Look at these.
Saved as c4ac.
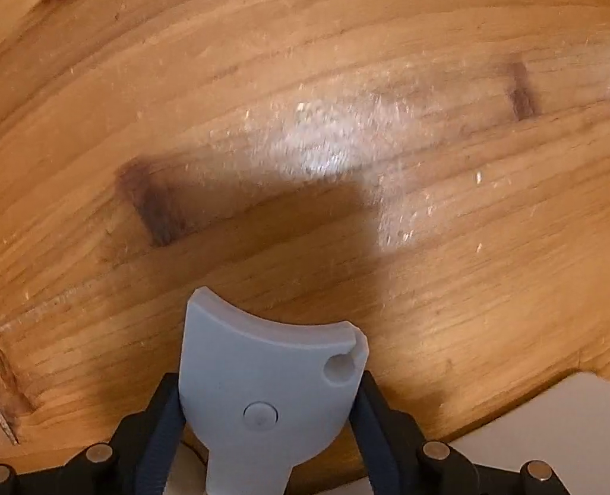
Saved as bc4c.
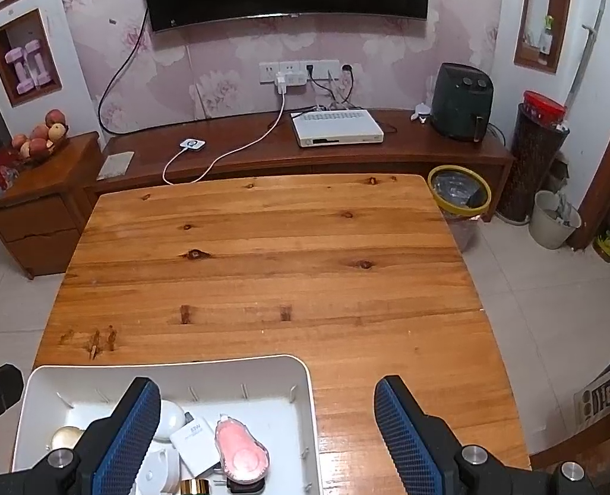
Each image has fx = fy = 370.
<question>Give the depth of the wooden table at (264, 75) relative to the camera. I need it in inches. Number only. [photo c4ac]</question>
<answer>4.3</answer>
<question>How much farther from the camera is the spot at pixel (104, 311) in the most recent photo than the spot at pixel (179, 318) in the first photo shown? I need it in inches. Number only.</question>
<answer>13.7</answer>
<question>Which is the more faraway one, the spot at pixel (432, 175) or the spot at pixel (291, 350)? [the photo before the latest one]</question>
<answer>spot at pixel (432, 175)</answer>
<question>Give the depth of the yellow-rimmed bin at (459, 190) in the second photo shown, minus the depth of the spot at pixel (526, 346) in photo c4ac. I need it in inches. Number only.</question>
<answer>47.3</answer>
